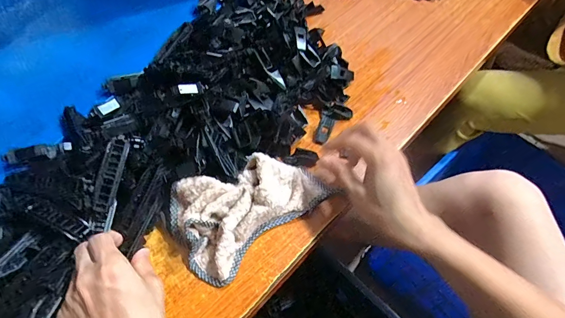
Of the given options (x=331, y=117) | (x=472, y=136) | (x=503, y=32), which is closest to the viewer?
(x=331, y=117)

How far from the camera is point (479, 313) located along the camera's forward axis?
1.037ft

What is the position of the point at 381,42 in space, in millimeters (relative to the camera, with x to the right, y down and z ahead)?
(157, -185, 551)

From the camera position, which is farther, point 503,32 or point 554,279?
point 503,32

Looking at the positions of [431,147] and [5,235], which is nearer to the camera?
[5,235]

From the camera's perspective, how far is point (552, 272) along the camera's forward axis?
372mm

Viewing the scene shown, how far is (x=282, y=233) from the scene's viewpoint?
1.204 feet

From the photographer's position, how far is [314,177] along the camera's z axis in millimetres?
405

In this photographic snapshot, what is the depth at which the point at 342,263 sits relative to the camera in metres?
0.638

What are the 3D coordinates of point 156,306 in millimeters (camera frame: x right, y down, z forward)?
(-100, 117, 275)

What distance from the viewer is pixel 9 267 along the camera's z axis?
298 millimetres

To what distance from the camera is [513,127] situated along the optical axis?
715 millimetres

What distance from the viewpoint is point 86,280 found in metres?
0.262

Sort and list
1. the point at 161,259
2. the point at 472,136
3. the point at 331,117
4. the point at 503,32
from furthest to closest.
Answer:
the point at 472,136
the point at 503,32
the point at 331,117
the point at 161,259

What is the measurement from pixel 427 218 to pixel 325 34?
0.369 meters

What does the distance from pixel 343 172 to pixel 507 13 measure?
487 millimetres

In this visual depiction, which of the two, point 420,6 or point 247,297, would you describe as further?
point 420,6

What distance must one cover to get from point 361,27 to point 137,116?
15.15 inches

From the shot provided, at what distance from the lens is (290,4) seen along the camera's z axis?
22.81 inches

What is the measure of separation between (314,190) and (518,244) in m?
0.234

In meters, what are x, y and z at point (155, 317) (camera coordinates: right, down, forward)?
(-0.098, 0.123, 0.270)

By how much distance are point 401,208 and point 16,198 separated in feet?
1.159

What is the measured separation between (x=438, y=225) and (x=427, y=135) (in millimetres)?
507
